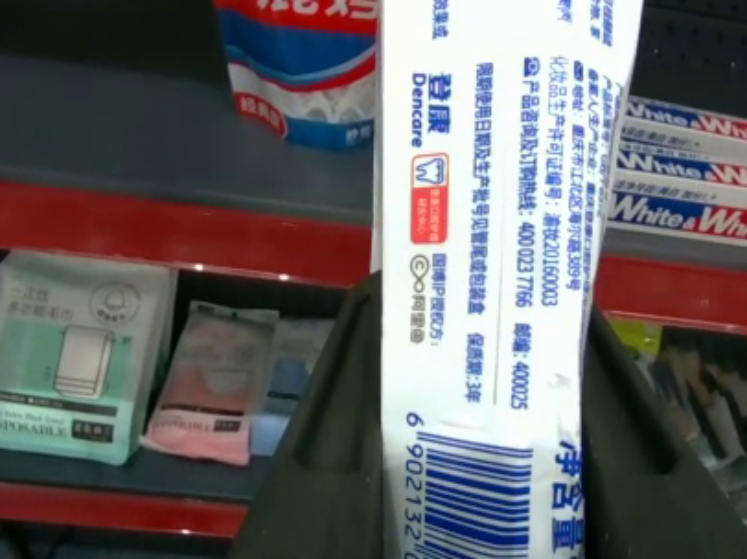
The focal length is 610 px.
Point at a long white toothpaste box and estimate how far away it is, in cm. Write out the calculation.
Position in the image: (692, 195)
Opposite edges: (728, 242), (739, 166)
Size in pixels = √((739 - 728)² + (242 - 166)²) = 77 px
True size ≈ 4.8 cm
Distance = focal length × true size / size in pixels = 610 × 4.8 / 77 = 38.0 cm
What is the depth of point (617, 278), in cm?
37.7
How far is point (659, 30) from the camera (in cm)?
57.5
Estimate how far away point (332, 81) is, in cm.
37.8
